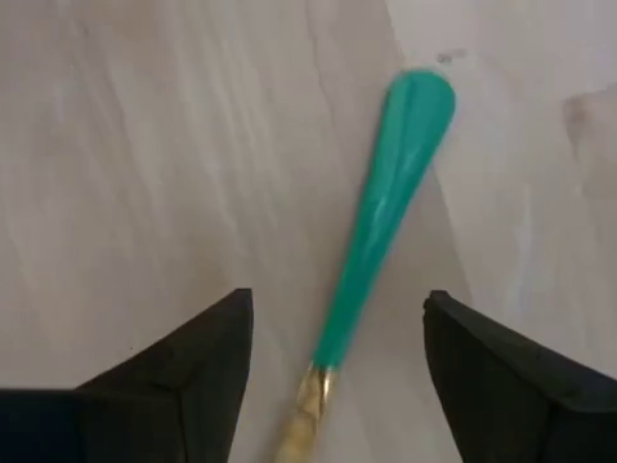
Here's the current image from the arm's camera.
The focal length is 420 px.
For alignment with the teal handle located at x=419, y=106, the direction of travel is right.
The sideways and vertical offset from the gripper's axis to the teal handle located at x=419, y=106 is 2.7 cm right and 4.7 cm up.
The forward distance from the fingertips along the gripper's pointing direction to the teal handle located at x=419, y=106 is 4.1 cm.
